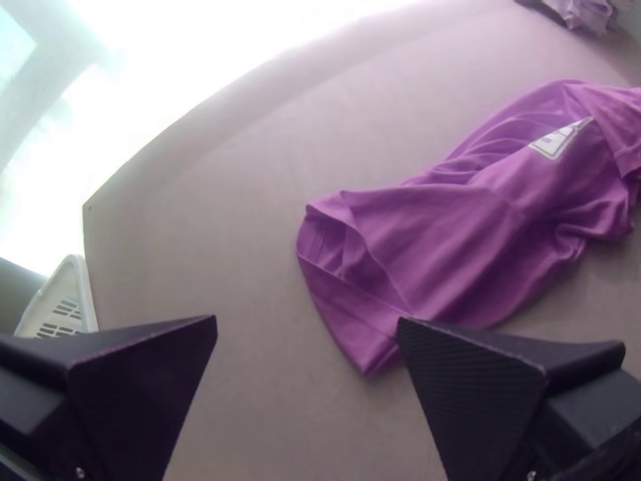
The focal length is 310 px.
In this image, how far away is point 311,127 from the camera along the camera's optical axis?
33.4 cm

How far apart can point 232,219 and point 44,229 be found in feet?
1.904

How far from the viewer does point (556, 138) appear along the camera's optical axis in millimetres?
214

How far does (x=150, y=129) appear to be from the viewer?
1.660 feet

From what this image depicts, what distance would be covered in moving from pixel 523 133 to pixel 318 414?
1.065ft

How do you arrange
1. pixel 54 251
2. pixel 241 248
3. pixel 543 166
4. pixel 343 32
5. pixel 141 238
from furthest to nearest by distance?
pixel 54 251, pixel 343 32, pixel 141 238, pixel 241 248, pixel 543 166

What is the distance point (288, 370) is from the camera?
9.50 inches

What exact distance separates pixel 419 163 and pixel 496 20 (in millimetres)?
362

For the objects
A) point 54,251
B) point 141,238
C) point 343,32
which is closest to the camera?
point 141,238

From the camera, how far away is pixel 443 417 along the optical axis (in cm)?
7.3

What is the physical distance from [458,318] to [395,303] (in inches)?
2.06

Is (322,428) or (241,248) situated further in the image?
(241,248)

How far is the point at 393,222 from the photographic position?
25.4 cm

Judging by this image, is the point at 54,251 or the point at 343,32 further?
the point at 54,251

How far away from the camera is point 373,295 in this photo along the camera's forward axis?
241mm

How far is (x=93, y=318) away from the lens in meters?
0.303

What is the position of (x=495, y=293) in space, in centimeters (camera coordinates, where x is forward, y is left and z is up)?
(21.5, -14.1, -4.1)

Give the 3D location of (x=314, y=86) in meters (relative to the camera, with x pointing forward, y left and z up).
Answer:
(0.360, 0.006, 0.197)

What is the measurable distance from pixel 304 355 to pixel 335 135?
22.5 cm

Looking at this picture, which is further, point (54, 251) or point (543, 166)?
point (54, 251)

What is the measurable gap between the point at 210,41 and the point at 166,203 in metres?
0.324

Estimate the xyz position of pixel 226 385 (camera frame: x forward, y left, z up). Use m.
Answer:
(0.248, 0.084, -0.131)

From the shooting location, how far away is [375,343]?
0.222 metres
